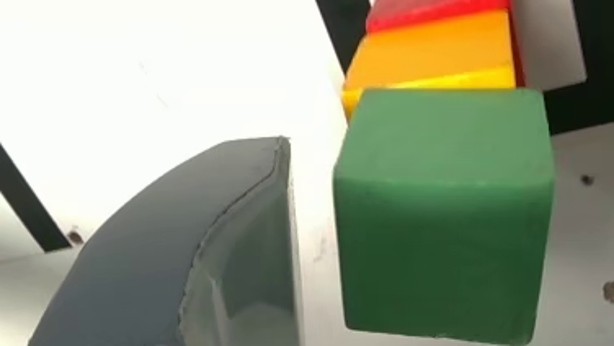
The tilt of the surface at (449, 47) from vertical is 2 deg.
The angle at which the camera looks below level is 56 deg.
